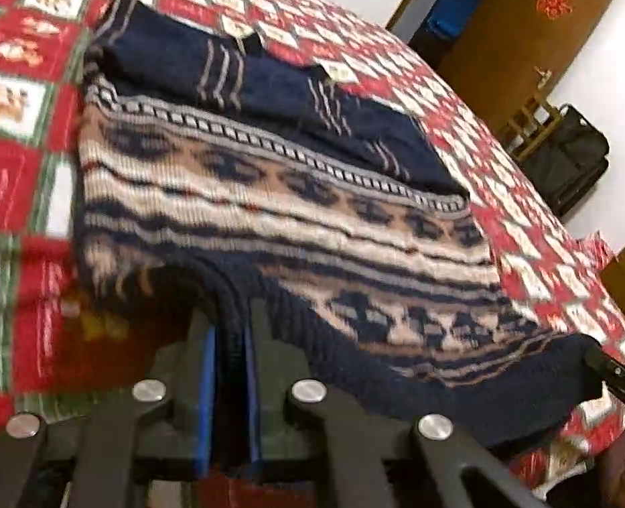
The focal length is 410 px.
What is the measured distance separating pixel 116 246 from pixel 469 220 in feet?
1.445

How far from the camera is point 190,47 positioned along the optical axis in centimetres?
40.2

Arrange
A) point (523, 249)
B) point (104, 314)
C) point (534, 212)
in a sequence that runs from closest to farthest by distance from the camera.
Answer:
point (104, 314), point (523, 249), point (534, 212)

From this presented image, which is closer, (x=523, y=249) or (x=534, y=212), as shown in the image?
(x=523, y=249)

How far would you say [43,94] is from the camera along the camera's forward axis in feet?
0.832

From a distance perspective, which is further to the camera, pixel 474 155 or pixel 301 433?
pixel 474 155

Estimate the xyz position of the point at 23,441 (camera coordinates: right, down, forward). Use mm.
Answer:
(-50, 37, 56)

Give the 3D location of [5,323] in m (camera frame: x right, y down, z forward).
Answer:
(-0.142, 0.038, 0.153)

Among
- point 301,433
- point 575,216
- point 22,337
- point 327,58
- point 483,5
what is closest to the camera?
point 301,433

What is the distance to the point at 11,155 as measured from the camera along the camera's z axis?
0.670 ft

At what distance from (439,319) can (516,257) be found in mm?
297

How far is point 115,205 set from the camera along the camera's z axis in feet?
0.704

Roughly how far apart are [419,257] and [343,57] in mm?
560

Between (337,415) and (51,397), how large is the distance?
14.6 cm

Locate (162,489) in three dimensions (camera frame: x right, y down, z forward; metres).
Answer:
(-0.062, 0.111, 0.158)

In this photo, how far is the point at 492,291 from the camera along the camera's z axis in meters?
0.441

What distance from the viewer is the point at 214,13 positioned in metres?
0.565

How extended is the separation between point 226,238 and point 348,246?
0.114 m

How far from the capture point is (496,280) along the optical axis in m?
0.460

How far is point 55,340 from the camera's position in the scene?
16.6cm

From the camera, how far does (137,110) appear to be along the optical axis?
0.291 metres

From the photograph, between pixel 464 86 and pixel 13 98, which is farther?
pixel 464 86

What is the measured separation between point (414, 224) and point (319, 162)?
12.4 centimetres
